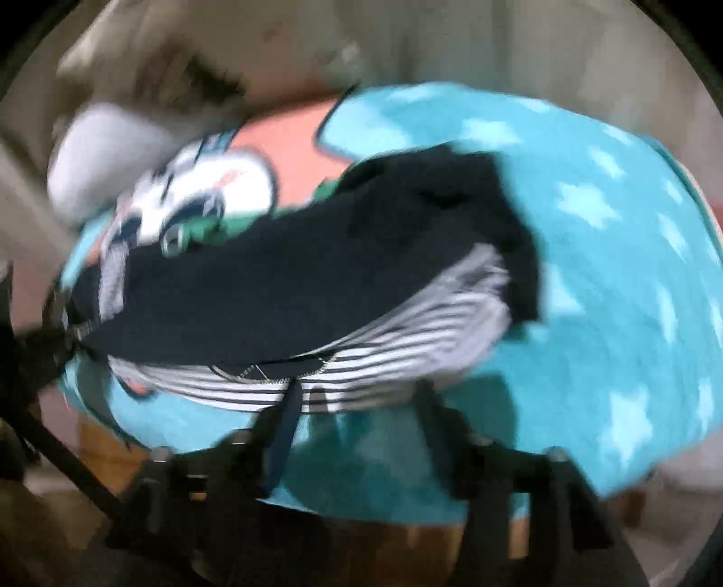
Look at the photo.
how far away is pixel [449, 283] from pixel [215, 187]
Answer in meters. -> 0.236 m
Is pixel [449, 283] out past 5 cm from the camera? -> yes
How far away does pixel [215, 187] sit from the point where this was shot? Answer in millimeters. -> 225 mm
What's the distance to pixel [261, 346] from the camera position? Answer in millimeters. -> 122 mm
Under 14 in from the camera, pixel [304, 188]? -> yes
